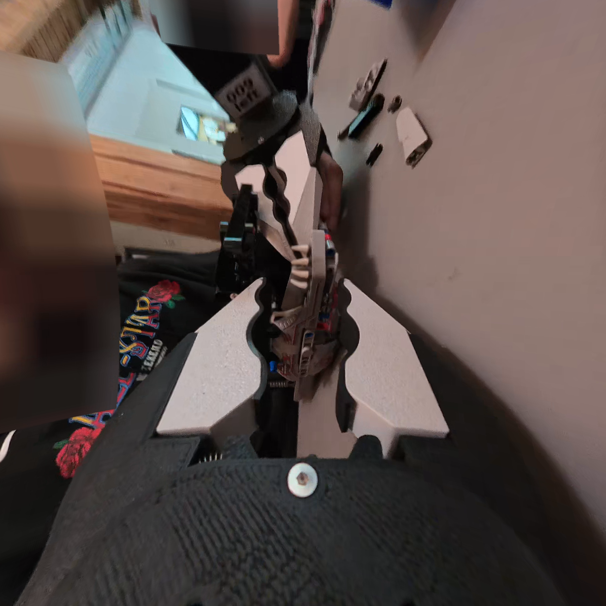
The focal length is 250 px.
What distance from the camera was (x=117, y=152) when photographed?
721mm

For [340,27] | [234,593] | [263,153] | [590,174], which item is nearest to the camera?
[234,593]

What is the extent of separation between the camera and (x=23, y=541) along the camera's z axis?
0.760 feet

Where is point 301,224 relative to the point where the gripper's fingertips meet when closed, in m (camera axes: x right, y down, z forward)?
(-0.001, -0.034, 0.005)

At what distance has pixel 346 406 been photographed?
72mm

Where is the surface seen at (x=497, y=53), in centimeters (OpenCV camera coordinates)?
(7.5, -9.7, 9.9)

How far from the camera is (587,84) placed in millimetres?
69

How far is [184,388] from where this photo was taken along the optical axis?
72 mm

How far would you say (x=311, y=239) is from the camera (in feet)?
0.476

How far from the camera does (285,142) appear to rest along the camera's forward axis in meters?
0.189

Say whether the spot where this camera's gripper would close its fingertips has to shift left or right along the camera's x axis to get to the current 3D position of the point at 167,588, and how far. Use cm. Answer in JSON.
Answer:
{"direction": "left", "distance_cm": 2.0}

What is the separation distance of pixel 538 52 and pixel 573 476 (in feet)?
0.413

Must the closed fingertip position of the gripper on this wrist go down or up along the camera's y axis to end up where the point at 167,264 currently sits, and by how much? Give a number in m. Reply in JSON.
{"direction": "up", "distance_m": 0.050}

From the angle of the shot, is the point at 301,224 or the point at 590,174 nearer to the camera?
the point at 590,174

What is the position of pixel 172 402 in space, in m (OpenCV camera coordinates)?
(-0.035, 0.027, 0.068)

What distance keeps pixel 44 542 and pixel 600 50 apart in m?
0.461

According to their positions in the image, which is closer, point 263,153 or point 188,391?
point 188,391

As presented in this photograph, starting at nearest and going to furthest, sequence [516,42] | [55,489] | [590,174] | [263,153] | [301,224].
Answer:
[590,174]
[516,42]
[301,224]
[263,153]
[55,489]

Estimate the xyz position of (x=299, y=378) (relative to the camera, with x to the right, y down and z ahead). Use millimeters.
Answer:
(-3, 56, 191)

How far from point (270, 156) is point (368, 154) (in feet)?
0.260

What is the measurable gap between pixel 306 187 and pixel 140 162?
2.653 ft

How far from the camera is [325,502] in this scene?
47 mm

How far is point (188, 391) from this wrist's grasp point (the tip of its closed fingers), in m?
0.096

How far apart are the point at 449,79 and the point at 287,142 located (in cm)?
10.5

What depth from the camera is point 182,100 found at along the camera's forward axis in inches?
136.32

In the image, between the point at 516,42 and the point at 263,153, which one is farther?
the point at 263,153

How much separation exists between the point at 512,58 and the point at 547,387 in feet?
0.374
